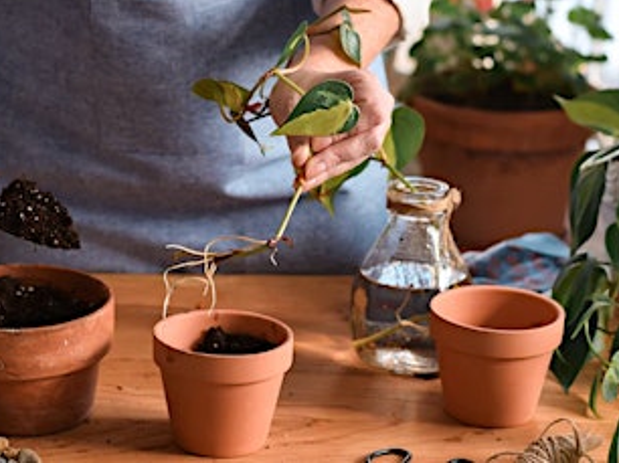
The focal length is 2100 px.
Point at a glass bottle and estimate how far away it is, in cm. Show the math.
Pixel: (407, 278)
Endpoints: (385, 368), (429, 178)
Apparent span = √((429 - 385)² + (368 - 178)²) = 195 px
Actual span ≈ 15.3 cm
Depth = focal length × actual span / apparent span = 2100 × 15.3 / 195 = 164.8 cm
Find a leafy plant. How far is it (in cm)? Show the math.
Pixel: (302, 120)
Endpoints: (164, 306), (367, 11)
Apparent span = √((367 - 164)² + (306 - 11)²) = 358 px
Actual span ≈ 26.6 cm
Depth = focal length × actual span / apparent span = 2100 × 26.6 / 358 = 156.0 cm
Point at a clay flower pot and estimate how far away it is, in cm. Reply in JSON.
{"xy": [21, 356], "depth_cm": 146.2}
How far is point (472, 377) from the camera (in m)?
1.523
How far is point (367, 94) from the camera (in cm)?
151.9
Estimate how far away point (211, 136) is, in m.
1.882
